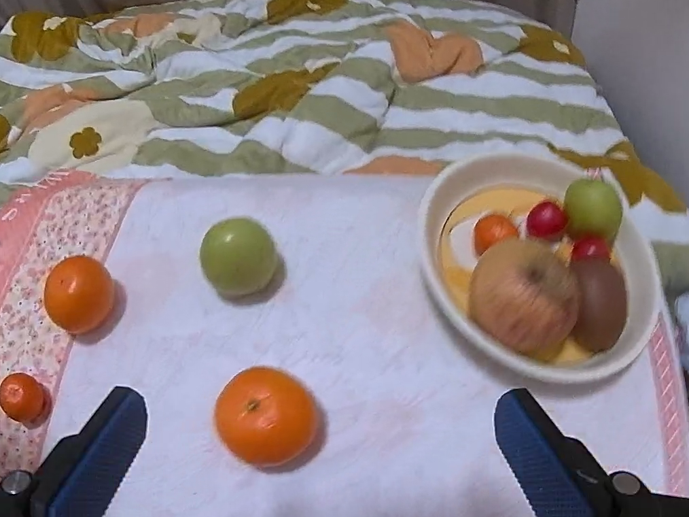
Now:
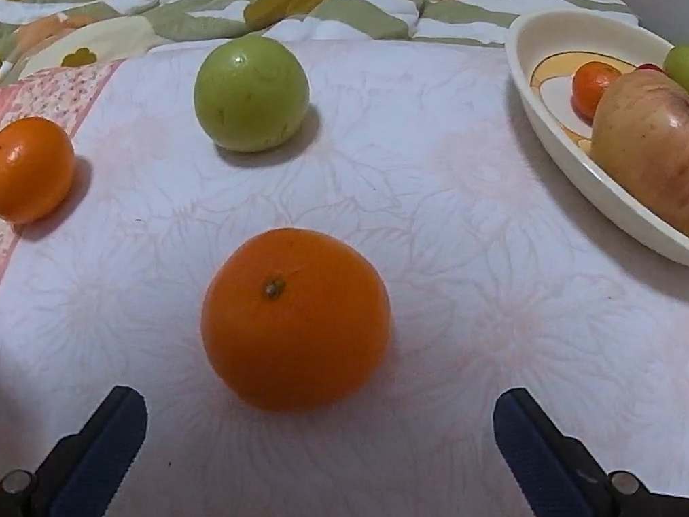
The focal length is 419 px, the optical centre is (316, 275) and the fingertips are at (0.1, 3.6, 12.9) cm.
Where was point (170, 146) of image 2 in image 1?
[180, 282]
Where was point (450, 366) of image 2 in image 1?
[357, 440]
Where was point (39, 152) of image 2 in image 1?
[89, 286]
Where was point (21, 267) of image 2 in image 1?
[78, 363]
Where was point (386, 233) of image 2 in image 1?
[324, 357]
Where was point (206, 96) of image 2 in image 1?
[207, 264]
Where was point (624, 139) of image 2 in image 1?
[481, 300]
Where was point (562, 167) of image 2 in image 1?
[444, 313]
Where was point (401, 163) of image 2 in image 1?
[338, 305]
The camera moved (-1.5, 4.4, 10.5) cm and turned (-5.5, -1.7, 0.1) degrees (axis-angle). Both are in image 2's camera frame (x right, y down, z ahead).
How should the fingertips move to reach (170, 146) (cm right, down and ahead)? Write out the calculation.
In image 1: (180, 282)
Lens distortion: too large to triangulate
Estimated depth ~ 20.6 cm
Right of the camera ~ -7.8 cm
Down from the camera ~ -6.9 cm
Offset = (right, down, depth) - fingertips = (-7.8, -6.9, 20.6) - (0.1, 3.6, 12.9) = (-7.9, -10.5, 7.7) cm
Between the fingers? no
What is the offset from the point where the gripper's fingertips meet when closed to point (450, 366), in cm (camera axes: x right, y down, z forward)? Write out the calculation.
In image 1: (357, 440)
Lens distortion: small
Without the rotation = (357, 440) rotated by (5.5, 1.7, -0.1) degrees = (368, 395)
Shift in x = 368 - 450 = -82 px
Pixels from centre = 368 - 316 = 52 px
Depth = (focal length * move right - pixels from centre * move ahead) / shift = (419 * (-1.5) - 52 * 10.5) / (-82) = (-628.5 - 546) / (-82) = -1174.5 / (-82) = 14.3 cm
Right of the camera ~ 4.8 cm
Down from the camera ~ 3.3 cm
Offset = (right, down, depth) - fingertips = (4.8, 3.3, 14.3) - (0.1, 3.6, 12.9) = (4.7, -0.3, 1.4) cm
Between the fingers? maybe
